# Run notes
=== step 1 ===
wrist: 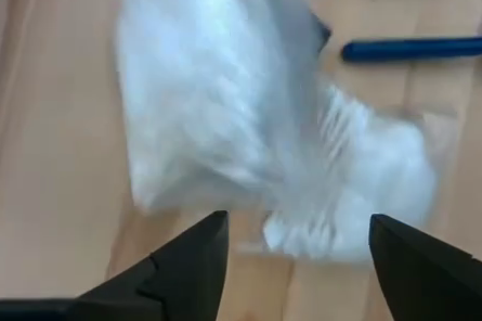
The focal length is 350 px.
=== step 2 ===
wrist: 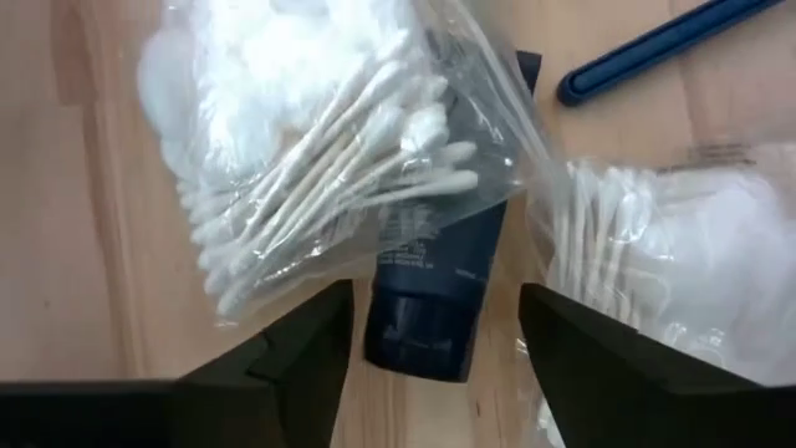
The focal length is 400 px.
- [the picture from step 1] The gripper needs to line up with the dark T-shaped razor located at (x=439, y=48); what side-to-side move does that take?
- Right 3.3 in
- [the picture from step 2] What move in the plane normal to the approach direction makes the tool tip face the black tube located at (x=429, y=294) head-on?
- Left 0.1 in, up 0.3 in
